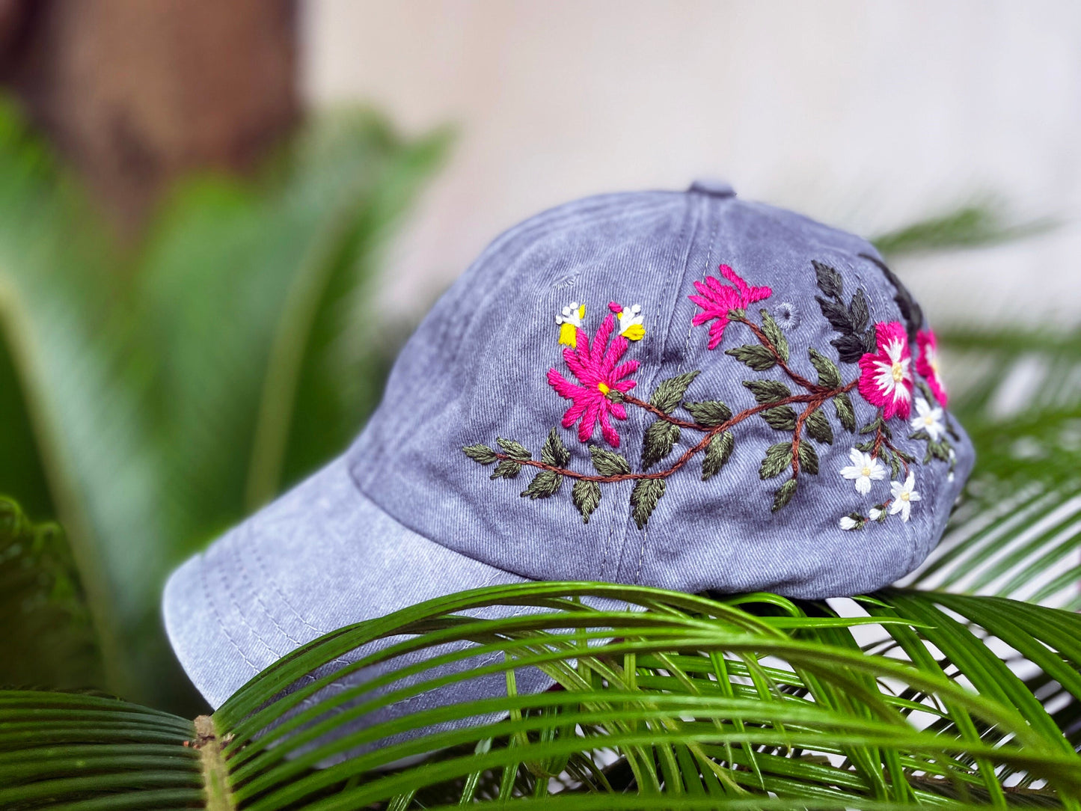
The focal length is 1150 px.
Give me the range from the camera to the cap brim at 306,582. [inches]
14.4 in from the camera.
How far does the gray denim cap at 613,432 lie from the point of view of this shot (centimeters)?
I'd say 33.6 cm.
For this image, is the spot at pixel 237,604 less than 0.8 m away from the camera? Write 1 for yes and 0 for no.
1
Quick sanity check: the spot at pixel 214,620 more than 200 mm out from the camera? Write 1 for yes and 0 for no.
1
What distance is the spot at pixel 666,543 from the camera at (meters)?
Maybe 0.336 m.
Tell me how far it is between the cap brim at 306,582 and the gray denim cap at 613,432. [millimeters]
Best guess: 112 mm.
